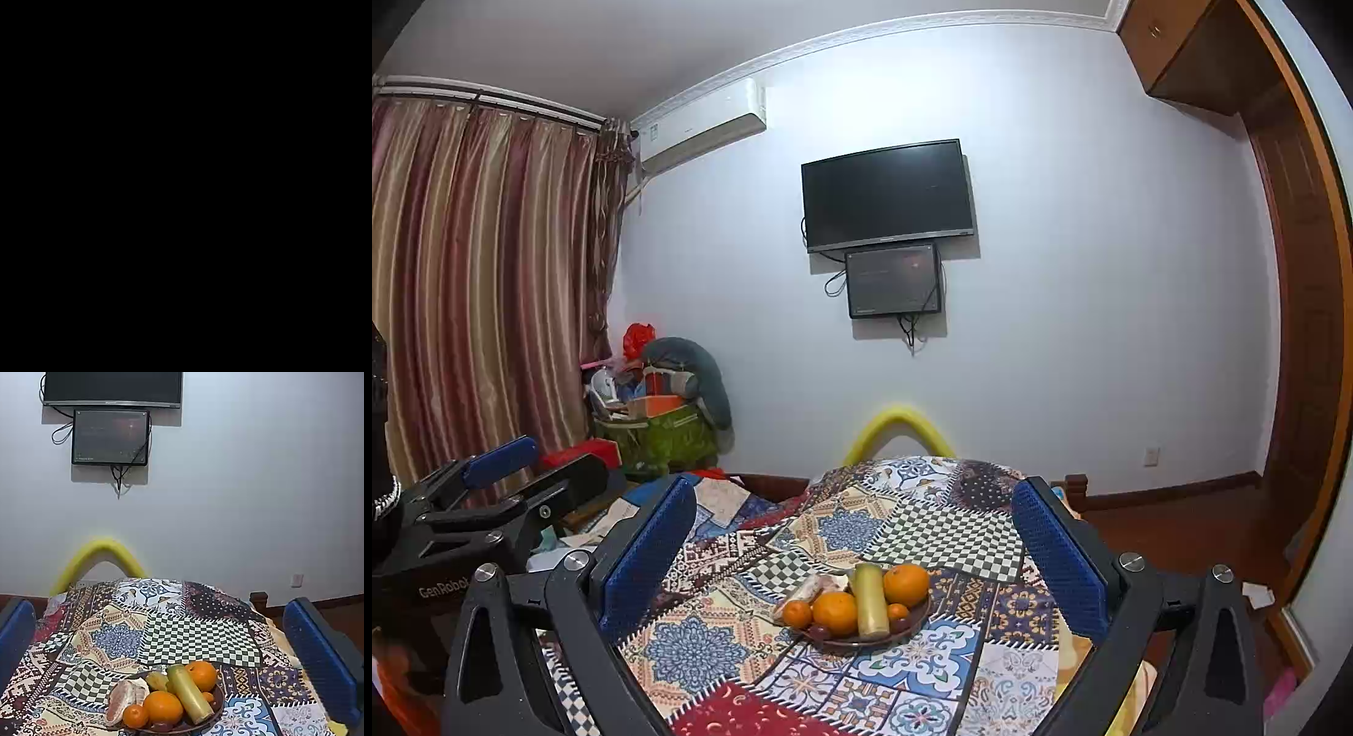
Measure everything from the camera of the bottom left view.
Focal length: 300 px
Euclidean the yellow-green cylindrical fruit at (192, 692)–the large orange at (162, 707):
5 cm.
